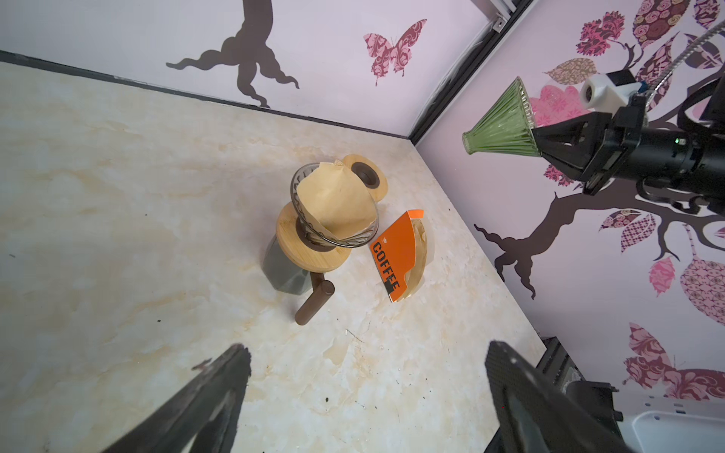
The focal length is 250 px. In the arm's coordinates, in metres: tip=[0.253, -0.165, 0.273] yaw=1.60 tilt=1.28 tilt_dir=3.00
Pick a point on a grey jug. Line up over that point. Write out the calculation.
Grey jug: at (282, 275)
Spot straight below the gripper: (238, 437)
Gap right in the image: about 0.004 m
Gap up in the image: about 0.173 m
Image right, in the arm's axes = (cos(yaw), sin(yaw)) = (cos(1.60), sin(1.60)) = (-0.029, 1.000)
Image up, in the arm's axes = (-sin(yaw), cos(yaw)) = (-1.000, -0.029)
Move = gap right * image right + gap up * image up = 0.004 * (-0.029, 1.000) + 0.173 * (-1.000, -0.029) = (-0.173, -0.001) m
Target = tip + move = (0.253, -0.165) + (-0.173, -0.001) = (0.080, -0.166) m
Length of the move = sqrt((-0.173)^2 + (-0.001)^2) = 0.173 m
Lined up already (within 0.02 m)? 0.173 >= 0.02, so no
